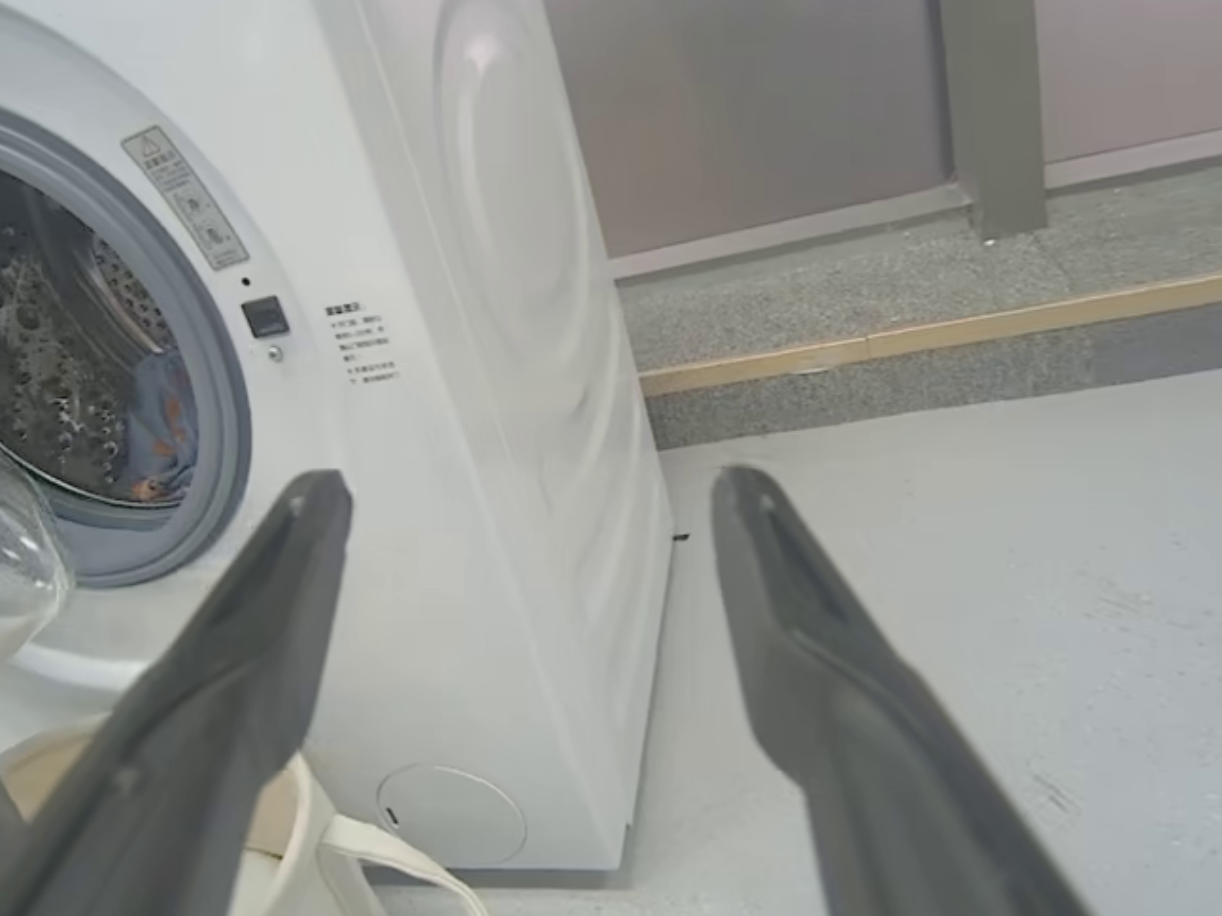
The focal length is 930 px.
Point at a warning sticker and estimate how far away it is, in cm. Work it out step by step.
Location: (150, 148)
Edges: (139, 133), (235, 264)
Apparent span = sqrt((235 - 139)^2 + (264 - 133)^2) = 162 px
Real span: about 8.1 cm
Distance from the camera = focal length * real span / apparent span = 930 * 8.1 / 162 = 46.5 cm
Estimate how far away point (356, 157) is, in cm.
44.3
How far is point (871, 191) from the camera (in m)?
1.289
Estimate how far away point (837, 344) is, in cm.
108.9
